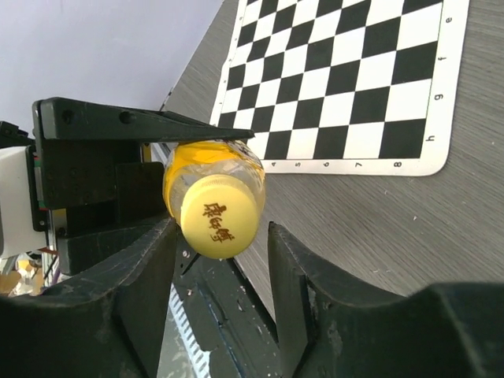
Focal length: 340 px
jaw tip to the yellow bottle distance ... 3.0 cm
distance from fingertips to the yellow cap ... 2.4 cm
